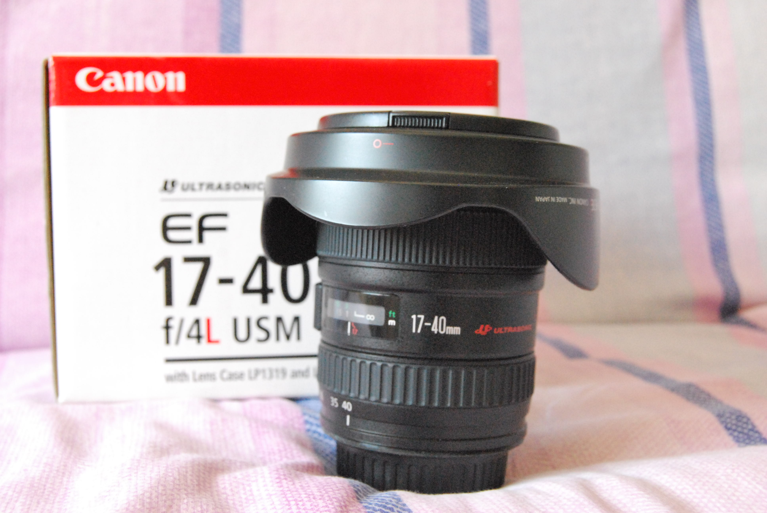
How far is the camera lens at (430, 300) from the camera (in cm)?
33.8
